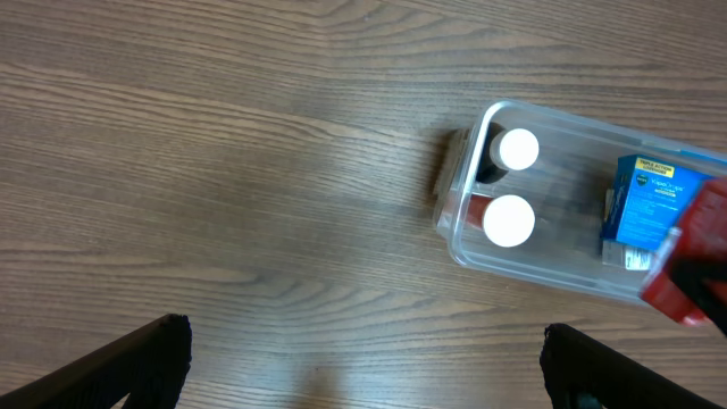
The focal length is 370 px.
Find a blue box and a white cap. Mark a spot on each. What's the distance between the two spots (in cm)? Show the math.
Blue box: pixel (657, 185), depth ≈ 32.8 cm
White cap: pixel (508, 220), depth ≈ 24.2 cm
Gap in the image plane ≈ 17.1 cm
Depth gap = 32.8 - 24.2 = 8.6 cm
Distance = √(gap in the image plane² + depth gap²) = √(17.1² + 8.6²) = 19.1 cm
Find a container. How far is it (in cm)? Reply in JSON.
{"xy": [563, 185], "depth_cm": 39.0}
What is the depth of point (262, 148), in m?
0.359
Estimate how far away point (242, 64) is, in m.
0.350
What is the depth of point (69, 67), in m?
0.337
